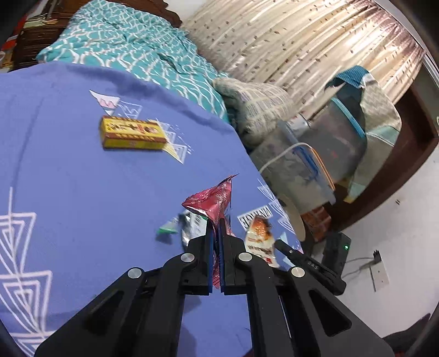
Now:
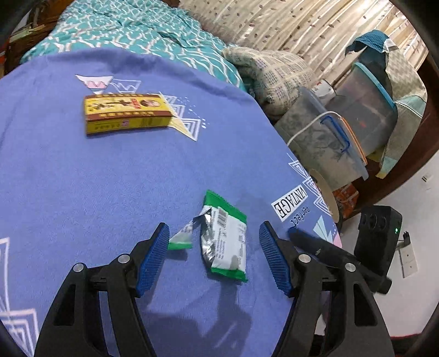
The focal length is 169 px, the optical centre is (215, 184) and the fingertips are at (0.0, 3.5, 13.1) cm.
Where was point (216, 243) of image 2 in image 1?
[193, 236]
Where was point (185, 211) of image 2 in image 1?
[172, 212]
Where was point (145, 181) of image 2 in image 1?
[145, 189]
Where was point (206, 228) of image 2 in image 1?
[186, 225]
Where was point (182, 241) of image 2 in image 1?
[170, 228]
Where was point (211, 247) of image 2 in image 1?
[189, 238]
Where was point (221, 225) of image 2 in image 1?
[197, 224]
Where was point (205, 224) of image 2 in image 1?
[185, 222]
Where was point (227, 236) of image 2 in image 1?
[201, 232]
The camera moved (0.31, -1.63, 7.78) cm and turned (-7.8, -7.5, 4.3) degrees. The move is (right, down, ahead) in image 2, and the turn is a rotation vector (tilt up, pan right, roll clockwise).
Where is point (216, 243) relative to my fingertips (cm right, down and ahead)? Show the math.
Same point in image 1: (193, 236)
Lens distortion: small
With the camera's turn undone = (193, 236) rotated by (7.8, 7.5, -4.3) degrees = (219, 212)
Parallax in y = 212 - 243 = -31 px
Pixels from centre = 212 - 184 = 28 px
Depth = (focal length · move down - pixels from centre · move ahead) / parallax = (169 · (-1.63) - 28 · 7.78) / (-31) = (-275.47 - 217.84) / (-31) = -493.31 / (-31) = 15.9 cm
Right of the camera ≈ 0.1 cm
Down from the camera ≈ 5.8 cm
From the fingertips = (right, down, depth) - fingertips = (0.1, 5.8, 15.9) - (0.0, 3.5, 13.1) = (0.1, 2.3, 2.8) cm
Between the fingers? no
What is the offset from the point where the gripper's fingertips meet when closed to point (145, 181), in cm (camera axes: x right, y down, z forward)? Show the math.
Same point in image 1: (145, 189)
Lens distortion: small
With the camera's turn undone = (145, 189) rotated by (7.8, 7.5, -4.3) degrees = (169, 170)
Parallax in x = 169 - 145 = 24 px
Pixels from centre = 169 - 215 = -46 px
Depth = (focal length · move right - pixels from centre · move ahead) / parallax = (169 · 0.31 - (-46) · 7.78) / 24 = (52.39 - (-357.88)) / 24 = 410.27 / 24 = 17.1 cm
Right of the camera ≈ -7.6 cm
Down from the camera ≈ -0.4 cm
From the fingertips = (right, down, depth) - fingertips = (-7.6, -0.4, 17.1) - (0.0, 3.5, 13.1) = (-7.6, -3.9, 4.0) cm
Between the fingers? no
